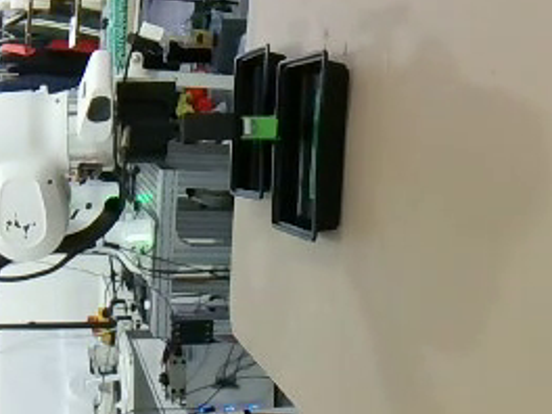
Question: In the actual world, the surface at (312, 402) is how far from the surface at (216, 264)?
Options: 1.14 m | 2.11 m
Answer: 2.11 m

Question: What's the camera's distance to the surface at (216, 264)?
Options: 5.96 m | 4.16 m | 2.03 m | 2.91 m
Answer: 2.91 m

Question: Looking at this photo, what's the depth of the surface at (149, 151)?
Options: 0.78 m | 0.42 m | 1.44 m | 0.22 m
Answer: 0.78 m

